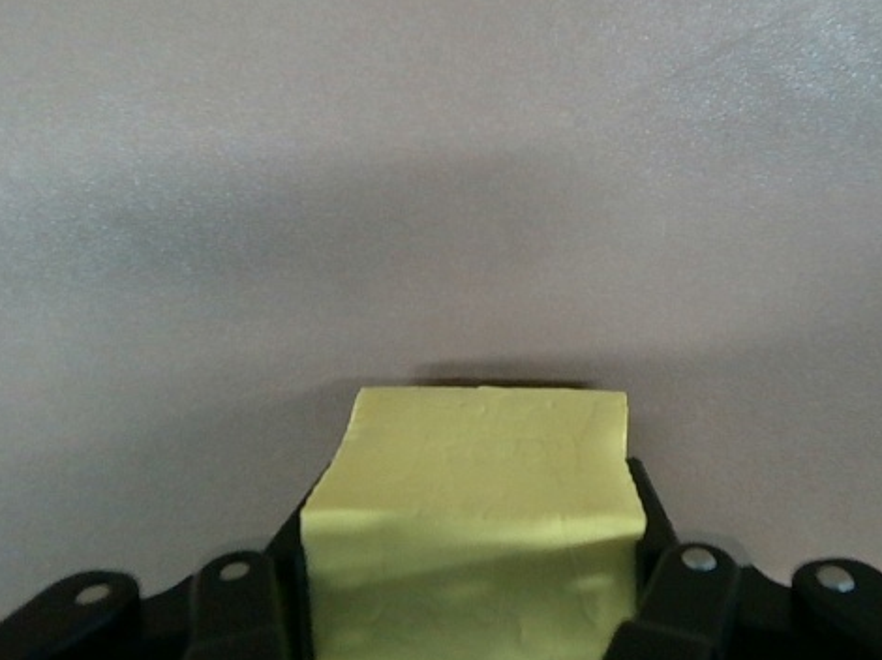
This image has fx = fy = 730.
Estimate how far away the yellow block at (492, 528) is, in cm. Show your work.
Physical size ≈ 5.7 cm
Opposite edges: (303, 528), (642, 528)
Size in the image = 642 - 303 = 339 px
Distance from the camera = focal length × physical size / size in the image = 730 × 5.7 / 339 = 12.3 cm
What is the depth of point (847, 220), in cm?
18.9
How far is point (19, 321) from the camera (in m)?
0.19
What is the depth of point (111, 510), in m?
0.20
